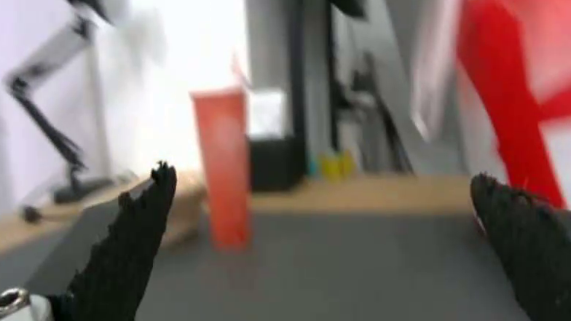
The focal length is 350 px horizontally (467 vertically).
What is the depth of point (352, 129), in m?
1.998
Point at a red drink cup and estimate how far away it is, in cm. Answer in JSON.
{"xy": [218, 108], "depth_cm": 47.8}
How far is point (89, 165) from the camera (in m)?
1.127
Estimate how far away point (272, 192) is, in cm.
79.2
